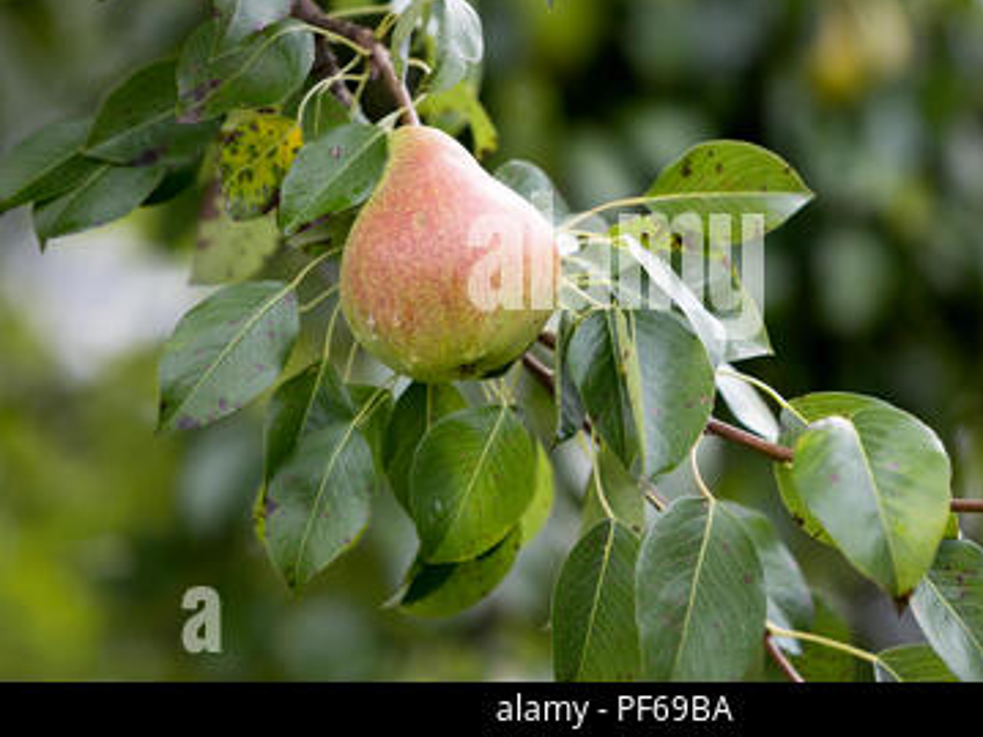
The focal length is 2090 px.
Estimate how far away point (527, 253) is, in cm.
66.9
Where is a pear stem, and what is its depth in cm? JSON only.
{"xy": [362, 42], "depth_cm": 74.8}
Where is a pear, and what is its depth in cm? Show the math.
Pixel: (447, 264)
Opposite edges: (420, 127), (469, 376)
Span in the image = sqrt((469 - 420)^2 + (376 - 127)^2) = 254 px
True span ≈ 8.2 cm
Depth = focal length * true span / span in the image = 2090 * 8.2 / 254 = 67.5 cm
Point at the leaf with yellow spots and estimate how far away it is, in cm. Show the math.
Pixel: (256, 160)
Opposite edges: (239, 217), (266, 110)
Span in the image = sqrt((266 - 239)^2 + (217 - 110)^2) = 110 px
True span ≈ 3.9 cm
Depth = focal length * true span / span in the image = 2090 * 3.9 / 110 = 74.1 cm
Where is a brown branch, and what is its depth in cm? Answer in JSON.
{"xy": [787, 453], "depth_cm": 67.4}
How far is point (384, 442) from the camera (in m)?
0.749
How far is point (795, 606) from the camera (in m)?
0.735
